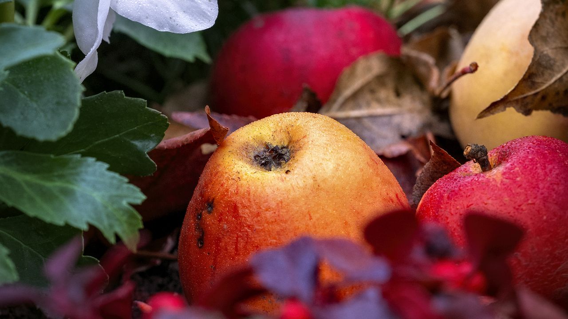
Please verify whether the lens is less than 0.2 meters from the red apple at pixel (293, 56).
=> nope
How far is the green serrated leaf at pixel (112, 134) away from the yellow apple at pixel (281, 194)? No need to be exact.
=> 0.06 meters
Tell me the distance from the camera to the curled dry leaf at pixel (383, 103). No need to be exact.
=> 0.37 meters
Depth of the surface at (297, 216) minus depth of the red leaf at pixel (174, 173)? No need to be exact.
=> -0.06 meters
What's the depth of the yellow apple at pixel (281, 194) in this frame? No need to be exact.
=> 0.26 meters
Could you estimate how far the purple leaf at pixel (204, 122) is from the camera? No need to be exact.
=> 0.34 meters
